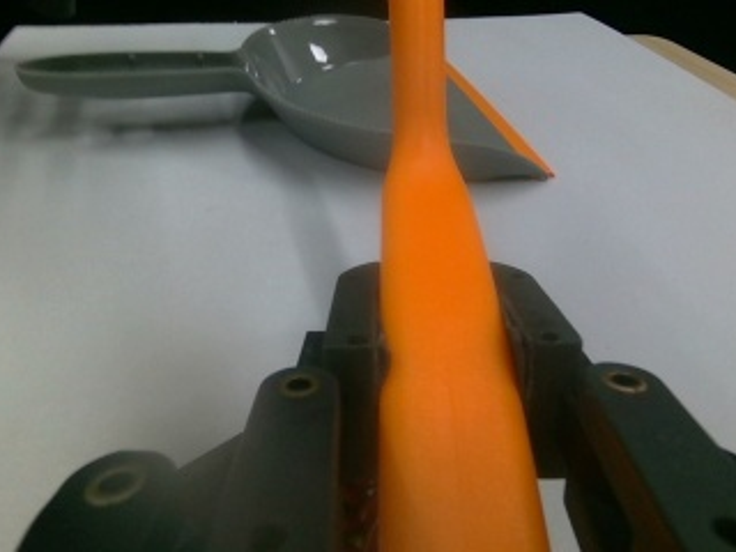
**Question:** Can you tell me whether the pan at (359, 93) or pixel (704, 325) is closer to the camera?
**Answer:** Pixel (704, 325)

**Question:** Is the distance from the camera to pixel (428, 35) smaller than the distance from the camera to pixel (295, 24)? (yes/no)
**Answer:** Yes

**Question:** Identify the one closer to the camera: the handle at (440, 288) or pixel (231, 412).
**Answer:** The handle at (440, 288)

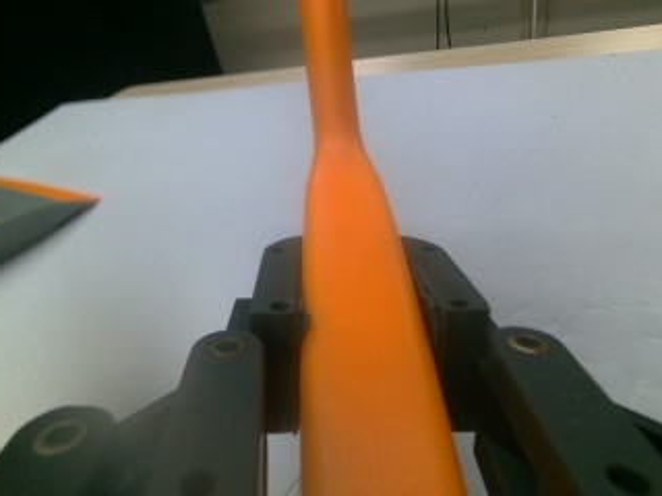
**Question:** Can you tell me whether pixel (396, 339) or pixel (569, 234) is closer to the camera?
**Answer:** Pixel (396, 339)

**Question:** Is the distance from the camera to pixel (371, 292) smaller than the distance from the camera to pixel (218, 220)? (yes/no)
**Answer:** Yes

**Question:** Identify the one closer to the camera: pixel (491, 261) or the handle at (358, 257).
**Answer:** The handle at (358, 257)

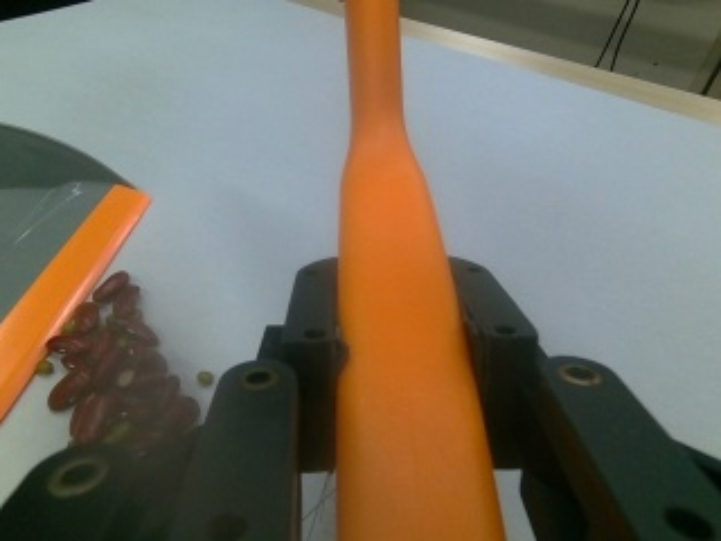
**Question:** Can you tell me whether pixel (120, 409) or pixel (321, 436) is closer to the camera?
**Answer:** Pixel (321, 436)

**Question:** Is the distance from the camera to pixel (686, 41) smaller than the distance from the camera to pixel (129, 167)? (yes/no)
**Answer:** No

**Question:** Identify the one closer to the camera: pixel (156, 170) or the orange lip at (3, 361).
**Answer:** The orange lip at (3, 361)

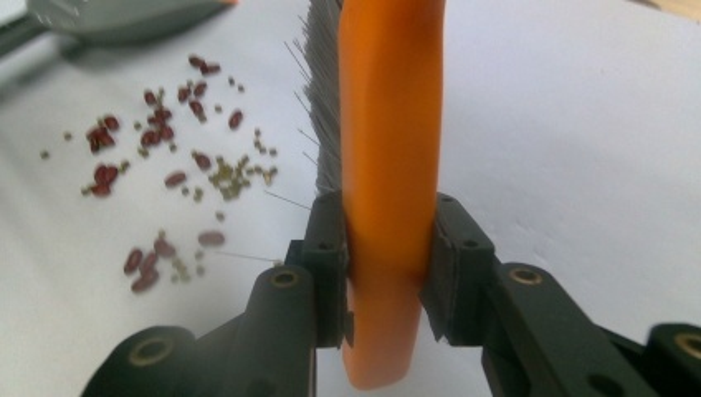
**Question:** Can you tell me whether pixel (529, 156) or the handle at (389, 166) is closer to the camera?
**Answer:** The handle at (389, 166)

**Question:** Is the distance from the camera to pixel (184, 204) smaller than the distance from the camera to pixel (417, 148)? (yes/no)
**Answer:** No

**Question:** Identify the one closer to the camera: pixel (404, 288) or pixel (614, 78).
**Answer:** Pixel (404, 288)

